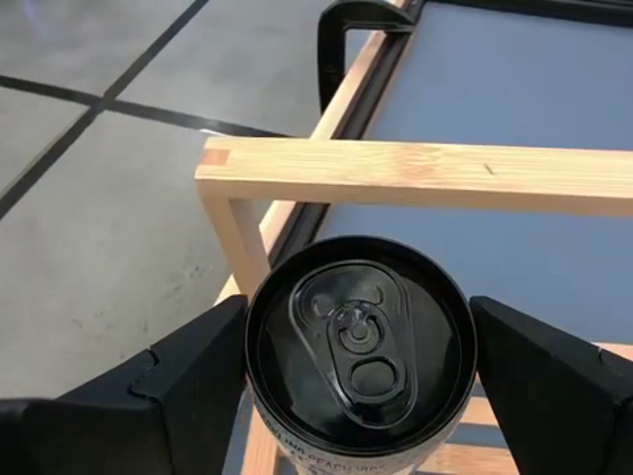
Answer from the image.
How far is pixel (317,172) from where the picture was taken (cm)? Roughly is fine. 13 cm.
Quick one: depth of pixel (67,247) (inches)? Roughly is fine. 58 in.
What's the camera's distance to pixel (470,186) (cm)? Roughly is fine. 12 cm.
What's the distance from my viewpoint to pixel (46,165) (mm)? 1740 mm.
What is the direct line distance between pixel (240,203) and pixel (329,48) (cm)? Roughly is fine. 42 cm.
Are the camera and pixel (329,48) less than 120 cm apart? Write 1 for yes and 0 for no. 1
